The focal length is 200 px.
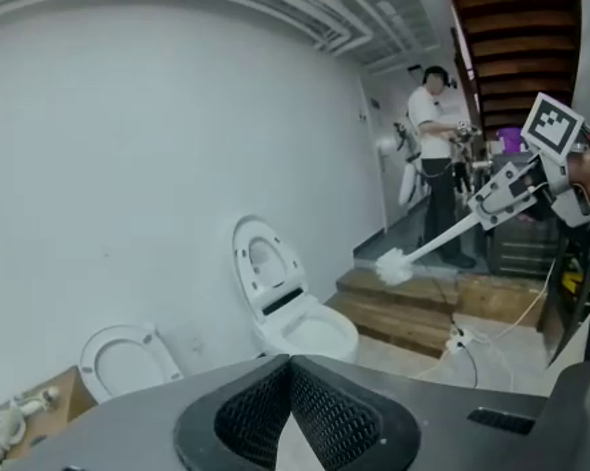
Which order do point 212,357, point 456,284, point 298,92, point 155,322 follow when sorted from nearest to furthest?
point 155,322 < point 212,357 < point 456,284 < point 298,92

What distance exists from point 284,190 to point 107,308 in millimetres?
1279

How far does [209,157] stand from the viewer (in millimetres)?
1065

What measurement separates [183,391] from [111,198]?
1070 mm

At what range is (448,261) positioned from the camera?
5.025 ft

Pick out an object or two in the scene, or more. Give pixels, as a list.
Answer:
- brush (396, 268)

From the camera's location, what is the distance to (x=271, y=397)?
0.255 feet

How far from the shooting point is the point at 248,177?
1.239 metres

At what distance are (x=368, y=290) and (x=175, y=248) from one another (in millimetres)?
1506

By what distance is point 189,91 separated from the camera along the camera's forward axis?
37.51 inches

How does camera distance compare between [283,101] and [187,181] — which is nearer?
[187,181]

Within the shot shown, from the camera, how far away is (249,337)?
3.995 ft

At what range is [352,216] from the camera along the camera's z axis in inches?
82.11

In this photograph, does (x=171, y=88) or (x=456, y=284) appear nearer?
(x=171, y=88)

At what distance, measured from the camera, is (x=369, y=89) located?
2.488m

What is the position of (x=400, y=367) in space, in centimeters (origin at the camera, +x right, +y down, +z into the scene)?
(67.3, 81.2, 103.1)

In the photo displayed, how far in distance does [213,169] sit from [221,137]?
212 mm

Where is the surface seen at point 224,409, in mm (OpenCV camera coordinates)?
(-24, 60, 53)
